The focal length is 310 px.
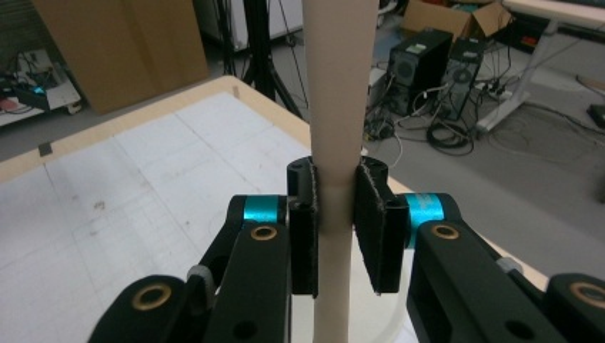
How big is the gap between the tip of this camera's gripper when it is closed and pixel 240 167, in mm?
451

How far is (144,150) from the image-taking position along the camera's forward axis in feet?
1.933

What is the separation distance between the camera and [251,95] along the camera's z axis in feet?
2.409

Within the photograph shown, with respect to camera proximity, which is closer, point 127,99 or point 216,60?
point 127,99

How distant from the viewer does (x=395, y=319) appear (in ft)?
1.132

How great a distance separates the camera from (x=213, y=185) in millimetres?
520

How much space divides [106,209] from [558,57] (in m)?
1.990

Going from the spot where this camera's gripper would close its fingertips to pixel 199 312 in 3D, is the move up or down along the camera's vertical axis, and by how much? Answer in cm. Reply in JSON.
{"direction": "down", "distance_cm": 2.0}

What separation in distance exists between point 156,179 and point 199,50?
1779mm

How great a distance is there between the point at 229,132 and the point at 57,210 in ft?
1.019

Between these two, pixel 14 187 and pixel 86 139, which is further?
pixel 86 139

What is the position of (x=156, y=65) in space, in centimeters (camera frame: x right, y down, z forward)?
(-91.2, -66.2, 193.0)

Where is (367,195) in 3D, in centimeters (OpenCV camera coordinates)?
(1.7, 0.6, 8.2)

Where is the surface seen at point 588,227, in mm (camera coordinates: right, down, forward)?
(1126, 224, 1212)

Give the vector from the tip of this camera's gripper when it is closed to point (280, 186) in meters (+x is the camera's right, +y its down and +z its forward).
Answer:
(-0.045, 0.019, 0.400)

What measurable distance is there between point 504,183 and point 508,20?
1631 millimetres

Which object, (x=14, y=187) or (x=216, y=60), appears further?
(x=216, y=60)

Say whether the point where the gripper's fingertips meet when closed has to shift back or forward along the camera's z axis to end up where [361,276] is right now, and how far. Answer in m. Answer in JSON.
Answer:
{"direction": "forward", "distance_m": 0.270}

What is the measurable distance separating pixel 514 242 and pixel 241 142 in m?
1.142

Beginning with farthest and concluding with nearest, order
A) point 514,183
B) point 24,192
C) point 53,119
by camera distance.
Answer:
point 53,119, point 514,183, point 24,192

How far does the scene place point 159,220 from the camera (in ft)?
1.538

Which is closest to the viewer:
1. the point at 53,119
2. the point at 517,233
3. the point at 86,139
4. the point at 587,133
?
the point at 86,139

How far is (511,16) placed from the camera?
2.327 metres

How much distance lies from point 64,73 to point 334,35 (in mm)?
2567

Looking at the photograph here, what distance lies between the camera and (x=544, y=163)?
1476mm

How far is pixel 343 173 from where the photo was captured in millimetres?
88

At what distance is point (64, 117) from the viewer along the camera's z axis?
1.880m
